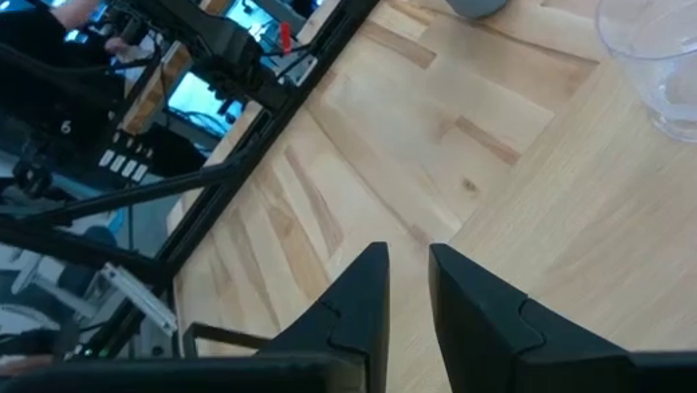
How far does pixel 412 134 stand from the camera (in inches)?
18.71

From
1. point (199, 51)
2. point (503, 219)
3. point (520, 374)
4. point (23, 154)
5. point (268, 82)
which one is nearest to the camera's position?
point (520, 374)

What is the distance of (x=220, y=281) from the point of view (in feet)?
2.13

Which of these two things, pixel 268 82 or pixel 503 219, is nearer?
pixel 503 219

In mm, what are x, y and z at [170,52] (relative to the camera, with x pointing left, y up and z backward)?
(612, 497, -1539)

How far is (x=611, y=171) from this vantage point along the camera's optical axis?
258 mm

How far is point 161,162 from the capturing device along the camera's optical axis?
180.4 centimetres

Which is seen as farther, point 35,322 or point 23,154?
point 35,322

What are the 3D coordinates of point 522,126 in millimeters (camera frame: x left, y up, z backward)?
(-153, 61, -373)

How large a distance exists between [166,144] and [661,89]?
179.0 cm

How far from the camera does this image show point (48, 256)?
0.66 metres

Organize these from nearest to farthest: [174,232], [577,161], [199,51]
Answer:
[577,161] → [199,51] → [174,232]

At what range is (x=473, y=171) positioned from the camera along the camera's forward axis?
0.39 metres

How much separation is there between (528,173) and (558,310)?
97 millimetres

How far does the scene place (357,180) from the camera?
0.51 meters

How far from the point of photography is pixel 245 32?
0.62 m

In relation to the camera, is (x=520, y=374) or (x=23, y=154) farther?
(x=23, y=154)

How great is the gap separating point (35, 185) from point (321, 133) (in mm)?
1488

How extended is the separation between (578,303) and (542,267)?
0.102 ft

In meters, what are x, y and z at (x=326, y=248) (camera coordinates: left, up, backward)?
(0.024, -0.059, -0.504)

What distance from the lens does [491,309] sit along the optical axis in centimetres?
7.2

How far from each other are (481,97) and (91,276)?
238.2cm

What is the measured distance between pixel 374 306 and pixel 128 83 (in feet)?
6.43
